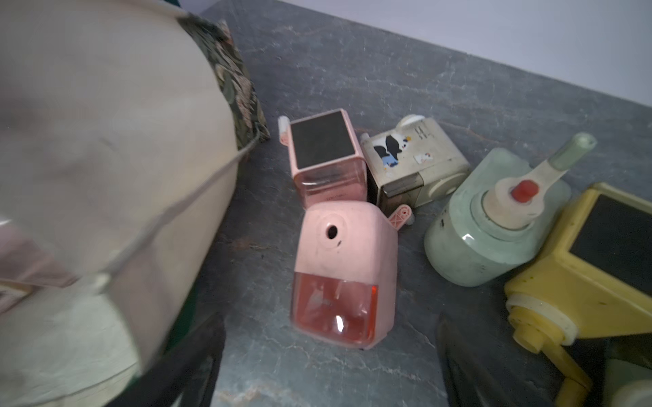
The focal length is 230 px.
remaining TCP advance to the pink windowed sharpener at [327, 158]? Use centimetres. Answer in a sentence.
Ignoring sideways offset, the pink windowed sharpener at [327, 158] is ahead of the fingertips along the gripper's axis by 9.5 cm.
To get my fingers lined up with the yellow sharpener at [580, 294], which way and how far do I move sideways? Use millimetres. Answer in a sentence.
Taken left-right from the claw, the yellow sharpener at [580, 294] is located 134 mm to the right.
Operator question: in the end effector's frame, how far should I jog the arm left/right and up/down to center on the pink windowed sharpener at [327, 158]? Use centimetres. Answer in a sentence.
To center the pink windowed sharpener at [327, 158] on the tool axis, the gripper moves 0.1 cm to the left and 3.9 cm up.
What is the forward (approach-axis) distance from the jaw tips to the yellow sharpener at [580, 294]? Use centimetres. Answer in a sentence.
The along-axis distance from the fingertips to the yellow sharpener at [580, 294] works out to 2.6 cm.
